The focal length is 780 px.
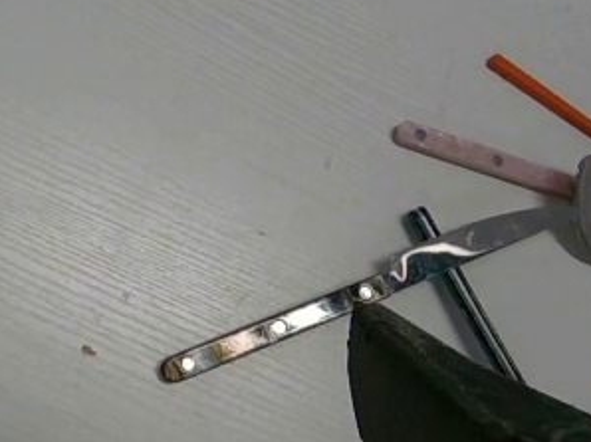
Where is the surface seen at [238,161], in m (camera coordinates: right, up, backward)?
(-0.029, 0.029, -0.387)

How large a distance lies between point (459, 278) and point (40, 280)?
20.9 cm

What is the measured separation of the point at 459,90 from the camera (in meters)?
0.444

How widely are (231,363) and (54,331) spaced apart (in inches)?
3.29

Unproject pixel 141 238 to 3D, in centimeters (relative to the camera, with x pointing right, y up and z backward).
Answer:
(-7.2, -0.8, -36.1)

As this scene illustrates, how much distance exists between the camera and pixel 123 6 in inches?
15.01

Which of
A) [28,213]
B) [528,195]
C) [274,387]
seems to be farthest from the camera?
[528,195]

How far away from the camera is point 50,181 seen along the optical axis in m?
0.350

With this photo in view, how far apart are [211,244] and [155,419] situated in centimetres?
8.6

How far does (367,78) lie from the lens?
424 millimetres

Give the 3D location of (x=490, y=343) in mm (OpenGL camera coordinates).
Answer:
(95, -62, -410)

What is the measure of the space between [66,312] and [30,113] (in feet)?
0.312

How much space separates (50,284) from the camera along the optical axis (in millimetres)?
341

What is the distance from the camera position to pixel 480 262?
0.427m

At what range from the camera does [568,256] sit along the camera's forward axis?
447 mm

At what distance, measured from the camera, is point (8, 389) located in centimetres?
32.5

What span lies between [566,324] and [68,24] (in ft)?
0.983

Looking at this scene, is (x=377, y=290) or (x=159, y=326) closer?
(x=159, y=326)

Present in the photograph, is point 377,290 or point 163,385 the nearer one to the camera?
point 163,385

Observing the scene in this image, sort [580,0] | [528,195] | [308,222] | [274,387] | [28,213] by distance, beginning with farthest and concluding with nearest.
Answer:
[580,0] → [528,195] → [308,222] → [274,387] → [28,213]

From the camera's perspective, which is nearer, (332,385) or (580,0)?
(332,385)

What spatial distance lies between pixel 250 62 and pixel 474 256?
15.2 cm

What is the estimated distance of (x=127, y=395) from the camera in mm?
344
